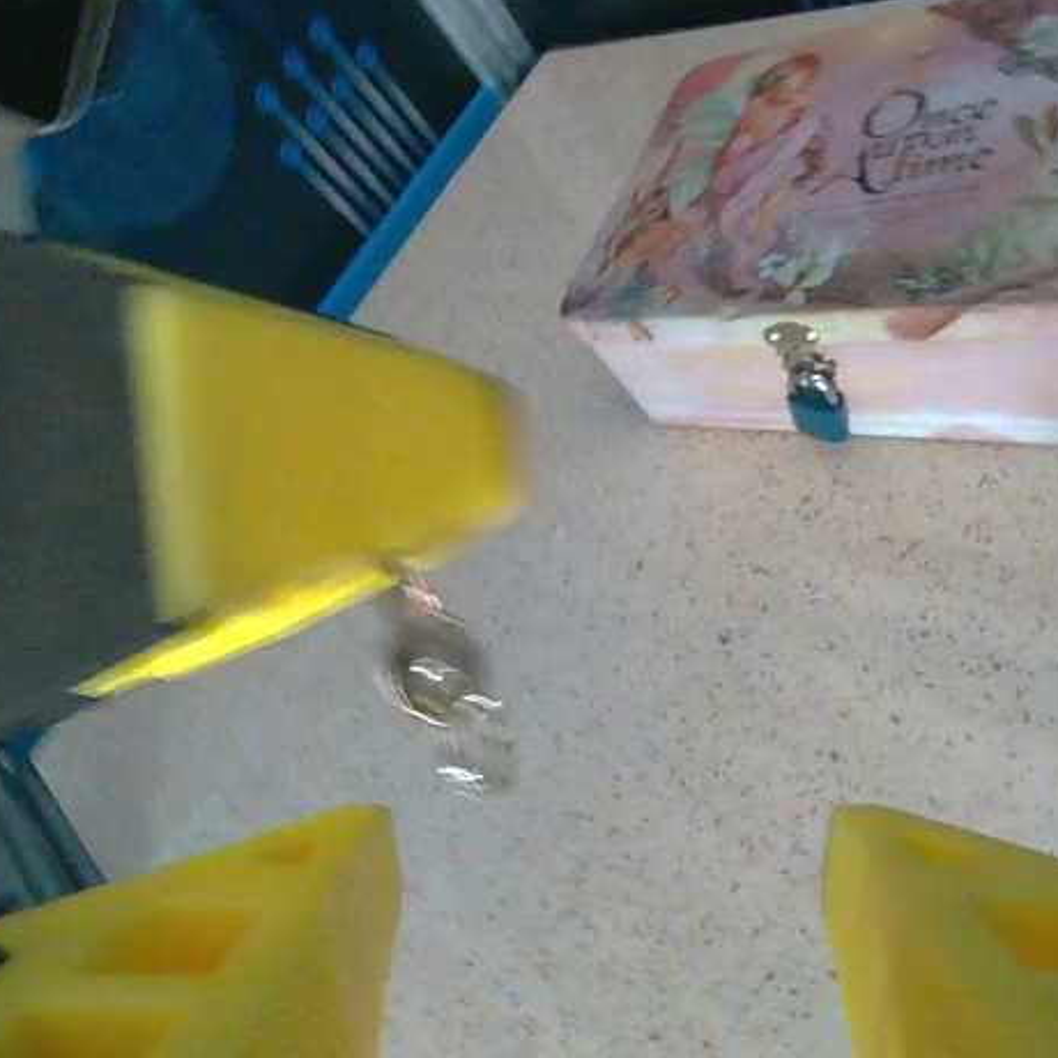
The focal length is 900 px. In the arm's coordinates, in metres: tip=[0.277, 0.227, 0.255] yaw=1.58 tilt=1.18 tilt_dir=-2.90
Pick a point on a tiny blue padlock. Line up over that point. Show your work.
Tiny blue padlock: pixel (817, 403)
Spot straight below the gripper: below the image
Gap right in the image ≈ -0.010 m
Gap up in the image ≈ 0.242 m
Image right, in the arm's axes = (cos(yaw), sin(yaw)) = (cos(1.58), sin(1.58)) = (-0.009, 1.000)
Image up, in the arm's axes = (-sin(yaw), cos(yaw)) = (-1.000, -0.009)
Move = gap right * image right + gap up * image up = -0.010 * (-0.009, 1.000) + 0.242 * (-1.000, -0.009) = (-0.242, -0.012) m
Goal = tip + move = (0.277, 0.227) + (-0.242, -0.012) = (0.035, 0.215) m
Length of the move = sqrt((-0.242)^2 + (-0.012)^2) = 0.242 m
Lined up before moving (within 0.02 m)? 0.242 >= 0.02, so no
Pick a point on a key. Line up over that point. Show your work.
Key: pixel (433, 679)
Spot straight below the gripper: below the image
Gap right in the image ≈ -0.022 m
Gap up in the image ≈ 0.023 m
Image right, in the arm's axes = (cos(yaw), sin(yaw)) = (cos(1.58), sin(1.58)) = (-0.009, 1.000)
Image up, in the arm's axes = (-sin(yaw), cos(yaw)) = (-1.000, -0.009)
Move = gap right * image right + gap up * image up = -0.022 * (-0.009, 1.000) + 0.023 * (-1.000, -0.009) = (-0.023, -0.022) m
Goal = tip + move = (0.277, 0.227) + (-0.023, -0.022) = (0.254, 0.205) m
Length of the move = sqrt((-0.023)^2 + (-0.022)^2) = 0.032 m
Lined up before moving (within 0.02 m)? 0.032 >= 0.02, so no
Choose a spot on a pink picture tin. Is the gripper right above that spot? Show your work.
Pink picture tin: pixel (939, 162)
Spot straight below the gripper: below the image
Gap right in the image ≈ 0.066 m
Gap up in the image ≈ 0.290 m
Image right, in the arm's axes = (cos(yaw), sin(yaw)) = (cos(1.58), sin(1.58)) = (-0.009, 1.000)
Image up, in the arm's axes = (-sin(yaw), cos(yaw)) = (-1.000, -0.009)
Move = gap right * image right + gap up * image up = 0.066 * (-0.009, 1.000) + 0.290 * (-1.000, -0.009) = (-0.291, 0.063) m
Goal = tip + move = (0.277, 0.227) + (-0.291, 0.063) = (-0.014, 0.290) m
Length of the move = sqrt((-0.291)^2 + 0.063^2) = 0.298 m
Lined up (within 0.02 m)? 0.298 >= 0.02, so no
